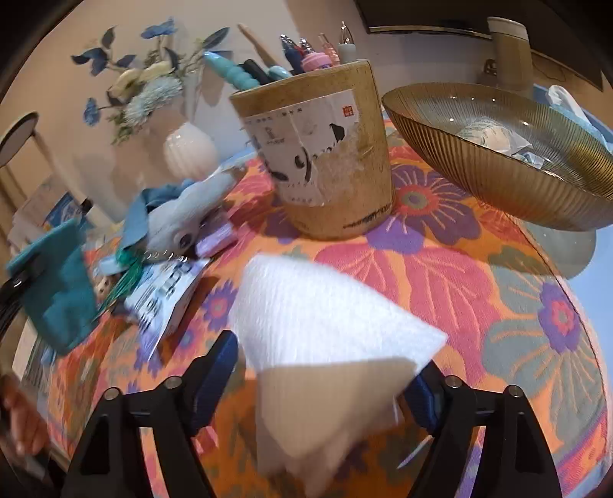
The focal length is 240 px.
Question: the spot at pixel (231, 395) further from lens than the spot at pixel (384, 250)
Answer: no

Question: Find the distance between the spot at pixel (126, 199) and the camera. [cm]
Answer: 46.6

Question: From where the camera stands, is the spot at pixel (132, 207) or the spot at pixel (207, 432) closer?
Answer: spot at pixel (207, 432)

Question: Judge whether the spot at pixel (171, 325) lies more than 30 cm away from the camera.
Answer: no

